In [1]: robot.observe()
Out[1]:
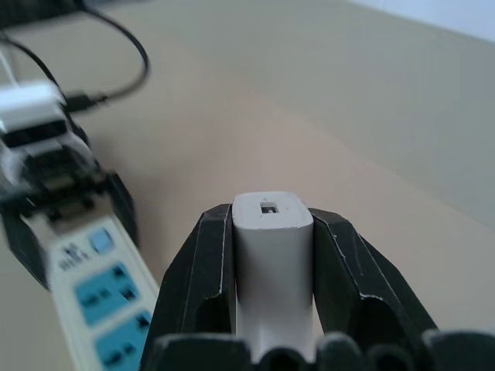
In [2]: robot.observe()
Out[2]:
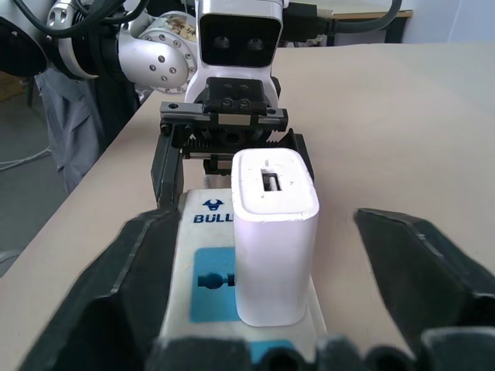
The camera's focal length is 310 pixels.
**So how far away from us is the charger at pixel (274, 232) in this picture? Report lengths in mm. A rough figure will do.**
90 millimeters

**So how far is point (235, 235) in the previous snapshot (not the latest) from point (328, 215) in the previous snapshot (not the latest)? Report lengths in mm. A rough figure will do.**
27 millimeters

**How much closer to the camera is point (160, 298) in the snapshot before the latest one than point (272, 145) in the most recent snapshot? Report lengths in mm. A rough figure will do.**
138 millimeters

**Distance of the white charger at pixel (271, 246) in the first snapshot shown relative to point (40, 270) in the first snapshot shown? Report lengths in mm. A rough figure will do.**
202 millimeters

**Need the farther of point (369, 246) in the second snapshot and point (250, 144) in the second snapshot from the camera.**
point (250, 144) in the second snapshot

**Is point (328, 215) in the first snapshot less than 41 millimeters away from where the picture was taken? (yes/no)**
no

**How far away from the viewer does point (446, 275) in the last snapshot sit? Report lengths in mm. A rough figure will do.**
64 millimeters

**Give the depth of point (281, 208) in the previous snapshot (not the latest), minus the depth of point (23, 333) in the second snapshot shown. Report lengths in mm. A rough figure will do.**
-58 millimeters

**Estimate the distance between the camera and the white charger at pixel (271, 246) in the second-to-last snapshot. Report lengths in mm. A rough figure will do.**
79 millimeters

